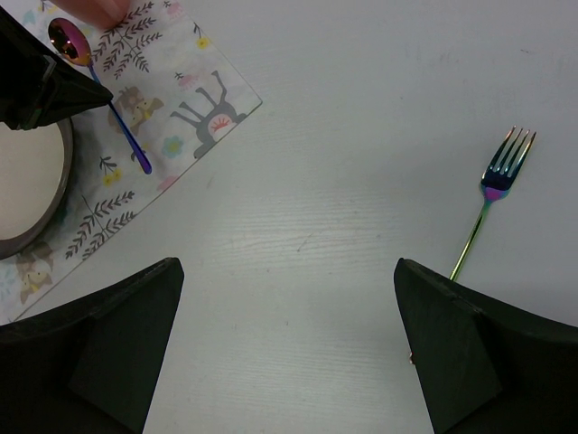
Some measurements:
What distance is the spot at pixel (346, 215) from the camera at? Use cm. 32.8
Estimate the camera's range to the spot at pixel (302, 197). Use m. 0.342
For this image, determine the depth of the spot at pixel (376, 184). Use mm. 324
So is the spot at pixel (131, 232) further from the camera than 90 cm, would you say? nope
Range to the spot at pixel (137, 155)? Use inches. 15.0
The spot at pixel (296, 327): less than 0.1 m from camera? nope
